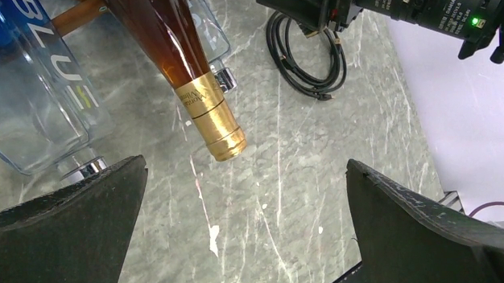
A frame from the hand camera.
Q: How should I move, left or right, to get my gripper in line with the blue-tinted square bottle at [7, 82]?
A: Left
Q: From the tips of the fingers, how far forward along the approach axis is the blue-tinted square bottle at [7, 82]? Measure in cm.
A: Approx. 7.6 cm
